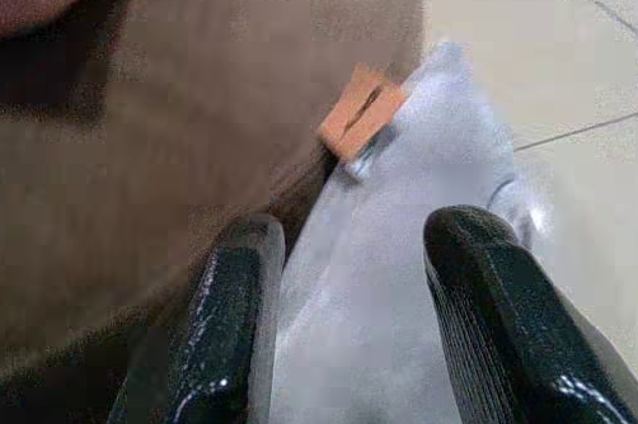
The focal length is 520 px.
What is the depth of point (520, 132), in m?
0.75
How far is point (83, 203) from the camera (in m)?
0.25
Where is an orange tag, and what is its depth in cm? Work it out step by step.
Pixel: (361, 113)
Edges: (333, 152), (385, 76)
Size in the image = √((385 − 333)² + (152 − 76)²) = 92 px
Real size ≈ 4.8 cm
Distance = focal length × real size / size in the image = 520 × 4.8 / 92 = 27.1 cm
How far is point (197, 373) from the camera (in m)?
0.06
